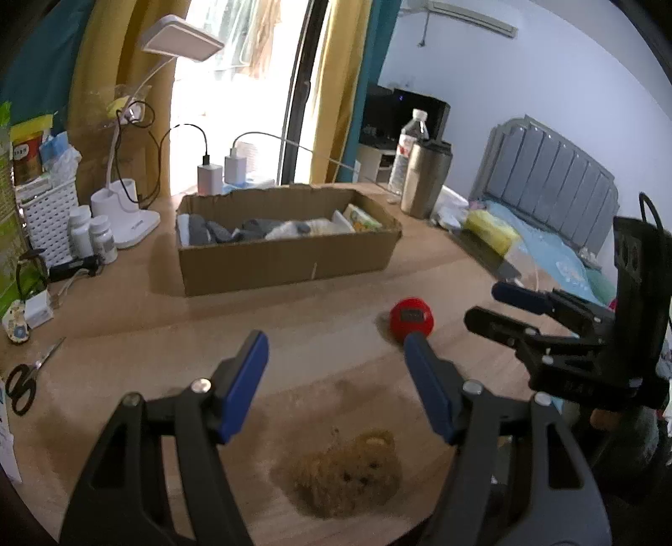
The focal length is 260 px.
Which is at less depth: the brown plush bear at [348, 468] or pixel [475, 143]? The brown plush bear at [348, 468].
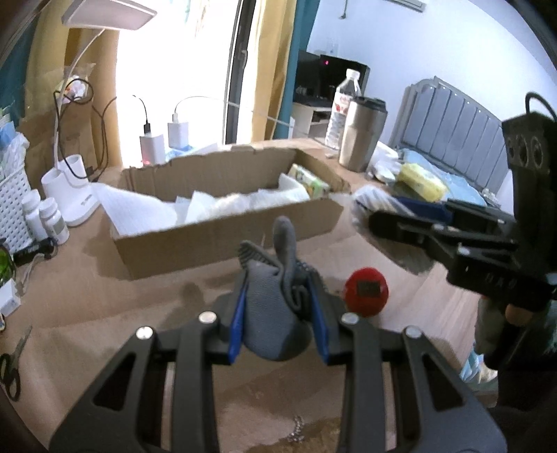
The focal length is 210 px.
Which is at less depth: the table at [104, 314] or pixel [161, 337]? Pixel [161, 337].
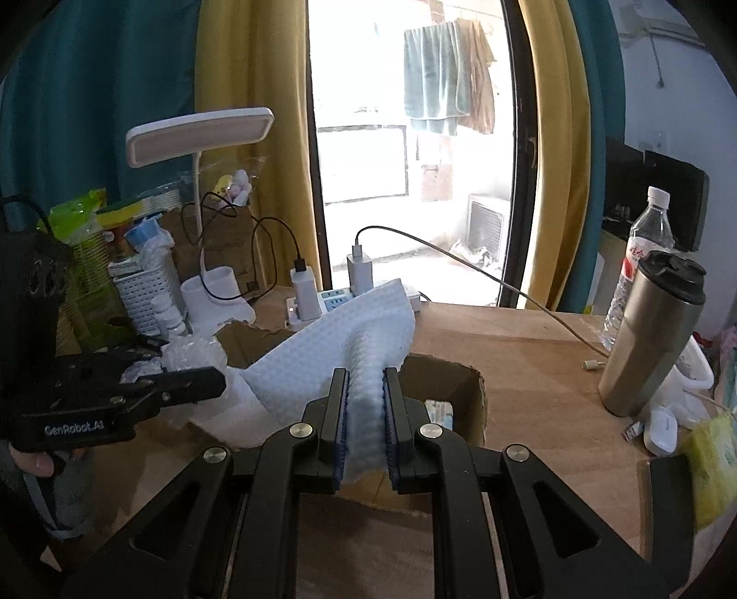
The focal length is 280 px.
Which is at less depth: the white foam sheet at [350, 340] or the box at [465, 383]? The white foam sheet.
